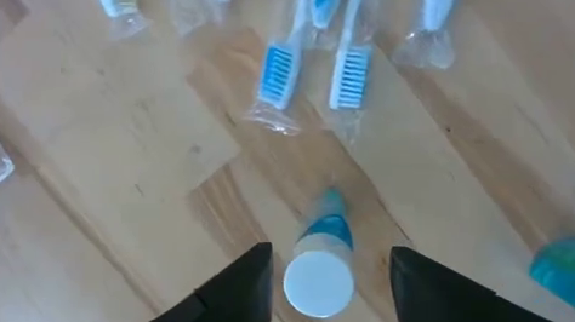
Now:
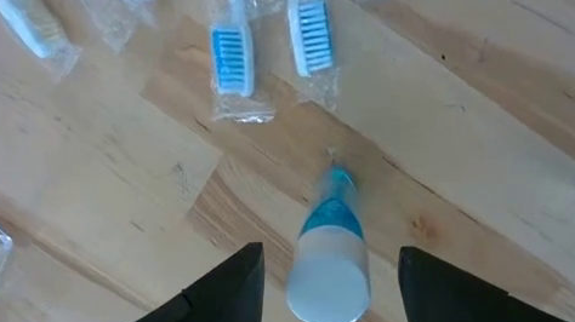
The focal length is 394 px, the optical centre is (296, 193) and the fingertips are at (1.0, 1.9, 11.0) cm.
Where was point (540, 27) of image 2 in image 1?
[529, 131]
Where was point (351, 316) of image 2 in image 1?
[335, 308]
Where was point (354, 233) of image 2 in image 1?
[348, 246]
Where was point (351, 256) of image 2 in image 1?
[345, 262]
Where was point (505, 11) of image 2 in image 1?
[506, 110]
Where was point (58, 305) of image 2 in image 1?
[35, 241]
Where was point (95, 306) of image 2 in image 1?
[70, 253]
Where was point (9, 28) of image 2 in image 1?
out of view
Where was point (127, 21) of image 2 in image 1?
[201, 12]
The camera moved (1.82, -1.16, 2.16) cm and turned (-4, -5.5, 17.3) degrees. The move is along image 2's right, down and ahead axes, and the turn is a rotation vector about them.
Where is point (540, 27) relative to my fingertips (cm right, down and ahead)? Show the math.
Match in image 1: (529, 131)
Lens distortion: small, but the parallax is too slight for a reliable depth
Depth by eye ≈ 16.9 cm
Right of the camera ≈ 10.6 cm
Down from the camera ≈ -7.2 cm
Offset = (right, down, depth) − fingertips = (10.6, -7.2, 16.9) − (1.0, 1.9, 11.0) = (9.6, -9.1, 5.9) cm
Is that point where the fingertips would close? no
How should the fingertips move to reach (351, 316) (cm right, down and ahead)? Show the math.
Match in image 1: (335, 308)
Lens distortion: small
Without the rotation = (335, 308) rotated by (4, 5.5, -17.3) degrees = (401, 258)
Disparity in y = 258 − 316 = -58 px
Pixels from centre = 258 − 193 = 65 px
Depth = (focal length × move down − pixels from centre × move ahead) / disparity = (394 × (-1.16) − 65 × 2.16) / (-58) = (-457.04 − 140.4) / (-58) = -597.44 / (-58) = 10.3 cm
Right of the camera = (x − centre x) × depth / focal length = (351 − 296) × 10.3 / 394 = 1.4 cm
Down from the camera = (y − centre y) × depth / focal length = (316 − 193) × 10.3 / 394 = 3.2 cm
Offset = (right, down, depth) − fingertips = (1.4, 3.2, 10.3) − (1.0, 1.9, 11.0) = (0.4, 1.3, -0.7) cm
Is that point where the fingertips would close? maybe
